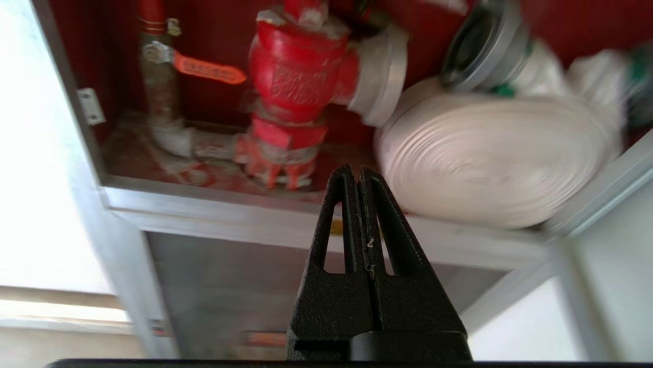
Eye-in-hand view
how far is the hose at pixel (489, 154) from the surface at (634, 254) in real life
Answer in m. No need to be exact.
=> About 0.19 m.
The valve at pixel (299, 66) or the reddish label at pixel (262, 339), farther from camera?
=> The reddish label.
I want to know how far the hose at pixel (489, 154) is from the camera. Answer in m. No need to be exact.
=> About 0.41 m.
